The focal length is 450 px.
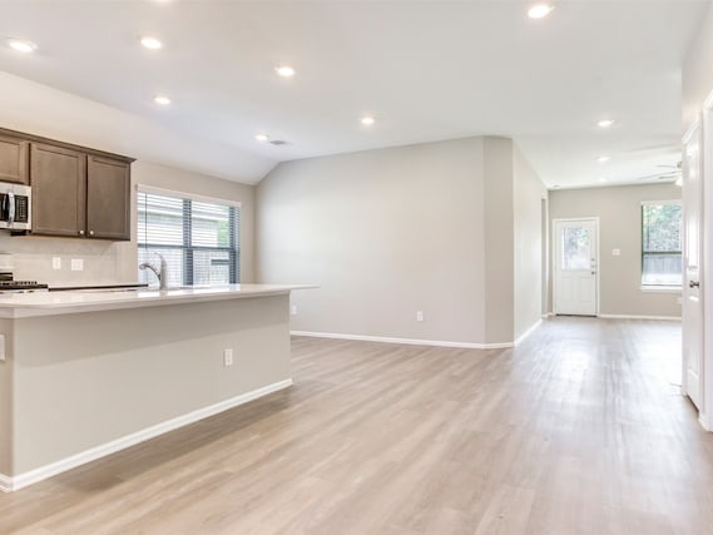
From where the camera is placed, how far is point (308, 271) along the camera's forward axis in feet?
22.9

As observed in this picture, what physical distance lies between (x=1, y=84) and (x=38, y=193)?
969 mm

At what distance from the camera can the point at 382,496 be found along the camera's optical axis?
2.11 m

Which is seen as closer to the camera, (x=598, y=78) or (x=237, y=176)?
(x=598, y=78)

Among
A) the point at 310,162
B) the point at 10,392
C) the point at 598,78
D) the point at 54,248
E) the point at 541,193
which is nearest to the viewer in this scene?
the point at 10,392

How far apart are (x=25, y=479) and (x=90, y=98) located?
11.7 feet

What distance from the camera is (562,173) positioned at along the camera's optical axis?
25.9 feet

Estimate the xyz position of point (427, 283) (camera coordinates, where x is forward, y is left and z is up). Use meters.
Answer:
(6.03, -0.97, -0.22)

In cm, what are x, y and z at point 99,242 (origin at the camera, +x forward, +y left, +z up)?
(520, 291, 28)

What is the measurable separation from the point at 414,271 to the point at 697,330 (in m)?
3.47

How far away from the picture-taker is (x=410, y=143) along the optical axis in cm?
609

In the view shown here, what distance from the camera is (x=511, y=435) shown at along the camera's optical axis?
2.82 m

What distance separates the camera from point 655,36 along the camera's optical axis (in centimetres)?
316

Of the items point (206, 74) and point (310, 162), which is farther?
point (310, 162)

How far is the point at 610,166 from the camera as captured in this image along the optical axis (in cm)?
727

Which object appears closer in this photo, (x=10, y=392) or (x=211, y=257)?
(x=10, y=392)

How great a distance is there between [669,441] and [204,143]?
18.8 feet

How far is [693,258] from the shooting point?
3.20m

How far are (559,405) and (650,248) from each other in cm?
693

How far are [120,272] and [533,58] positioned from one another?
16.1 ft

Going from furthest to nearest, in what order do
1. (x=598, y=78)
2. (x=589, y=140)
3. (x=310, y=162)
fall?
(x=310, y=162) → (x=589, y=140) → (x=598, y=78)

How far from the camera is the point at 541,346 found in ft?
19.2

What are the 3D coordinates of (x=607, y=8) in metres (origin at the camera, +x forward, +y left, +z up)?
(2.80, -1.59, 1.64)
